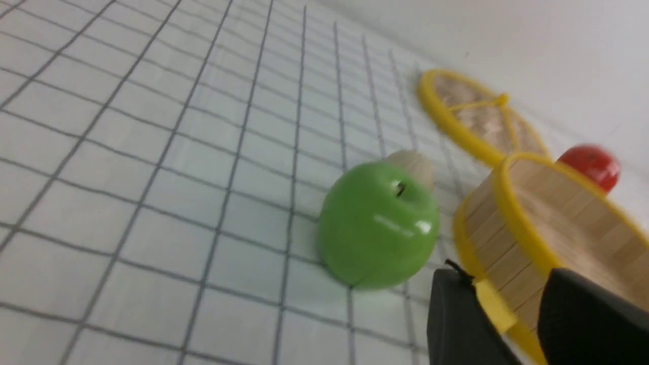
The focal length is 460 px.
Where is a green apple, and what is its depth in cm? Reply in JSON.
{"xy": [379, 214], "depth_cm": 27.3}
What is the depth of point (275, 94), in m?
0.442
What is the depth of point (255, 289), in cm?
26.9
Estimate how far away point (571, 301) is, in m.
0.100
